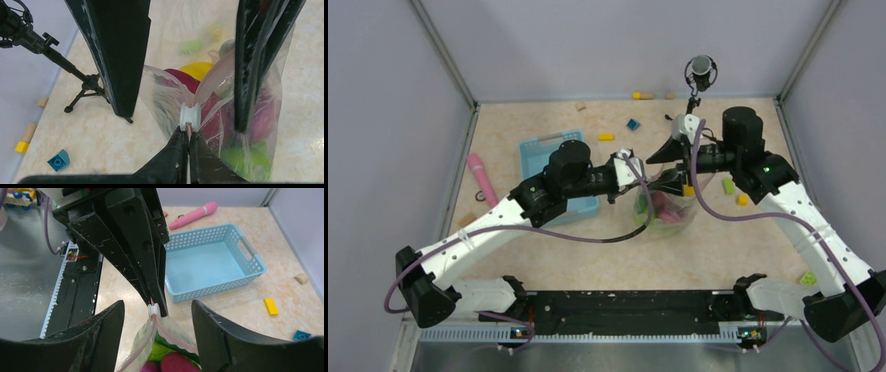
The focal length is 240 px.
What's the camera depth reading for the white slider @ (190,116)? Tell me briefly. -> About 12.2 cm.
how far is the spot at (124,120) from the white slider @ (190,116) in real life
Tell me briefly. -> My estimate is 43.4 cm.
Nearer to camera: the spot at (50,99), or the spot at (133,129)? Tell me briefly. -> The spot at (133,129) is closest.
